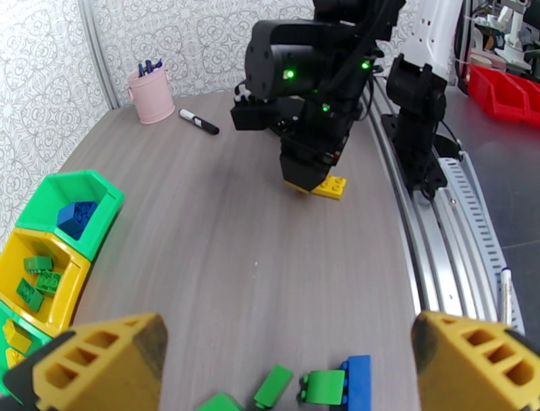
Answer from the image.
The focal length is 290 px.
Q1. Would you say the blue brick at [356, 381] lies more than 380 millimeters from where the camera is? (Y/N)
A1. N

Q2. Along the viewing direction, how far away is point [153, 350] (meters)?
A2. 0.080 meters

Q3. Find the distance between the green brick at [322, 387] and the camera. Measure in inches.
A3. 7.4 inches

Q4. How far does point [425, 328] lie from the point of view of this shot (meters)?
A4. 0.082 meters

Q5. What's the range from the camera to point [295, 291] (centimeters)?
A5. 28.4 centimeters

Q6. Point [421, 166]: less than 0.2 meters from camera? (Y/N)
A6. N

